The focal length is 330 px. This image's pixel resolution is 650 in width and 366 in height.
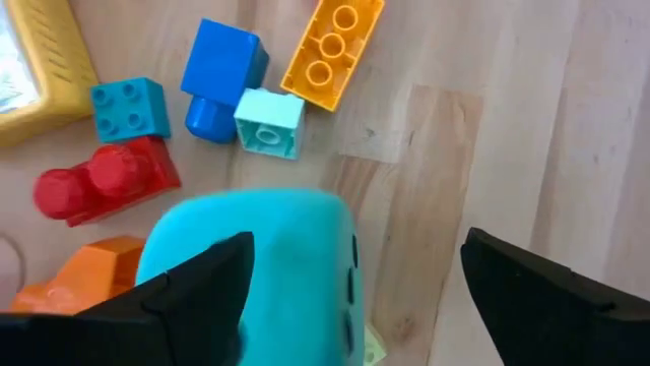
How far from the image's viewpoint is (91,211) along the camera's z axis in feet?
0.586

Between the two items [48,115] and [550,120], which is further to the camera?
[550,120]

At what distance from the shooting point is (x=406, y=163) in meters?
0.197

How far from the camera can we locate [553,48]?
0.628 ft

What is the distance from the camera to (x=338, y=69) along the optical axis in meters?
0.177

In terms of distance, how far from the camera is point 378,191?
0.198m

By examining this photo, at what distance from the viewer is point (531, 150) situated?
19.5 centimetres

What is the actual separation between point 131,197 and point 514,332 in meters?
0.188

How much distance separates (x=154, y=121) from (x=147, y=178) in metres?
0.032

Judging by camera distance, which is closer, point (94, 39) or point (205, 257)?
point (205, 257)

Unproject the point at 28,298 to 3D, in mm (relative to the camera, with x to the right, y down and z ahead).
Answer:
(-167, 63, 182)

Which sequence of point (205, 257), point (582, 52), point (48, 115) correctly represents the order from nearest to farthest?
1. point (205, 257)
2. point (48, 115)
3. point (582, 52)

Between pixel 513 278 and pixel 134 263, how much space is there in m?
0.195

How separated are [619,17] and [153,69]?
0.906 ft

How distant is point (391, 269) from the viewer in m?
0.200

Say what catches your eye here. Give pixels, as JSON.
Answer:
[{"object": "die", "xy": [254, 265]}]

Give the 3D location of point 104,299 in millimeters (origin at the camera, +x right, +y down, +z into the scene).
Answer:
(-119, 60, 172)

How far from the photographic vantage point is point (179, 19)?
0.196 m
